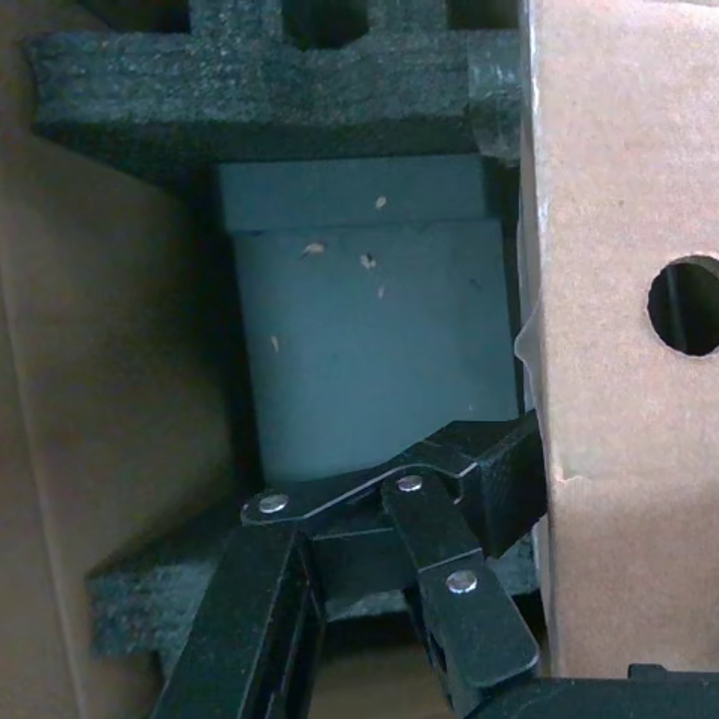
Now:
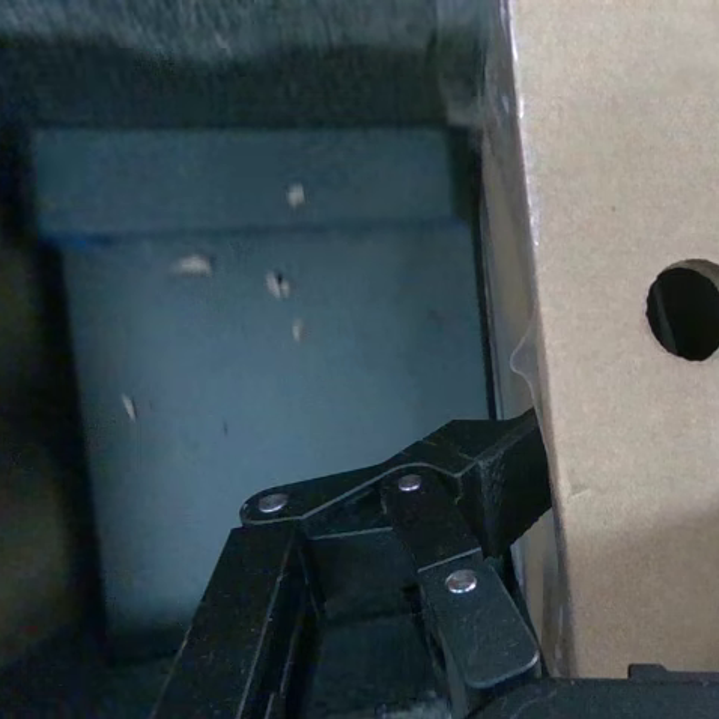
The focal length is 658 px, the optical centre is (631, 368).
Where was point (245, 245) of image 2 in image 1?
[347, 235]
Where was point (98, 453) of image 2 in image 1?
[257, 372]
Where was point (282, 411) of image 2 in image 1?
[371, 347]
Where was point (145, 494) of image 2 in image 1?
[285, 399]
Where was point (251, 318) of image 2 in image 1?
[351, 284]
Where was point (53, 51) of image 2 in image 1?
[246, 128]
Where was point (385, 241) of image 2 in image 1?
[439, 231]
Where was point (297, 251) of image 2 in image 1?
[380, 239]
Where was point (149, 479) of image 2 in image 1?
[288, 389]
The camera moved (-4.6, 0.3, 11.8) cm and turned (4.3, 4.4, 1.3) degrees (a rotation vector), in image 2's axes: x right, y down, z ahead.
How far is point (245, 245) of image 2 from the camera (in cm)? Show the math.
In image 1: (347, 235)
Lens distortion: small
Corrected for the turn = (347, 235) rotated by (-4.3, -4.4, -1.3) degrees = (286, 289)
Parallax in y = 289 - 245 = 44 px
Pixels from centre = 289 - 368 = -79 px
Depth = (focal length * move down - pixels from centre * move ahead) / parallax = (658 * 0.3 - (-79) * 11.8) / 44 = (197.4 - (-932.2)) / 44 = 1129.6 / 44 = 25.7 cm
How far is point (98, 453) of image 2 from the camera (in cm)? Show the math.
In image 1: (257, 372)
Lens distortion: too large to triangulate
Depth ≈ 25.4 cm
